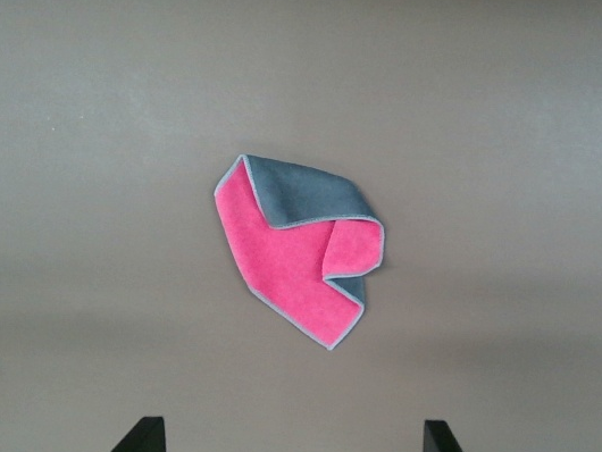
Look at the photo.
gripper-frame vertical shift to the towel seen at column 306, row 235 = up: 5.5 cm
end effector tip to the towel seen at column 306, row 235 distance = 40.6 cm
